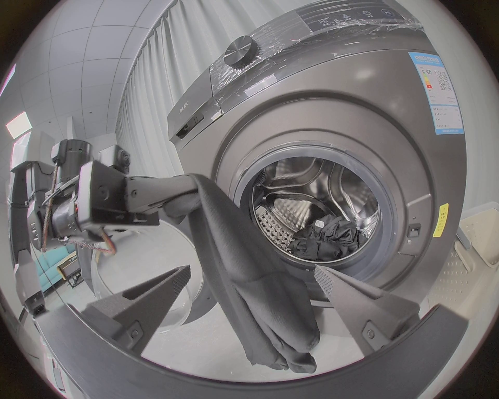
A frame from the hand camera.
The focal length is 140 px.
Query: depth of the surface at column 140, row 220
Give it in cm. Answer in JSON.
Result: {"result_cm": 11.2}
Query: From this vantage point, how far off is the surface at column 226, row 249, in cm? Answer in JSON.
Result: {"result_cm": 10.1}
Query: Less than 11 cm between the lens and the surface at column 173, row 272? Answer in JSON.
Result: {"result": true}
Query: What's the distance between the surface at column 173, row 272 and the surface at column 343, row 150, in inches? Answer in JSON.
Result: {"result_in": 8.7}
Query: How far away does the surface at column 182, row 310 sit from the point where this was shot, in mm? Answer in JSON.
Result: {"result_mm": 293}
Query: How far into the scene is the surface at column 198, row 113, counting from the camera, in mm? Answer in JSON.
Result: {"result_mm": 243}
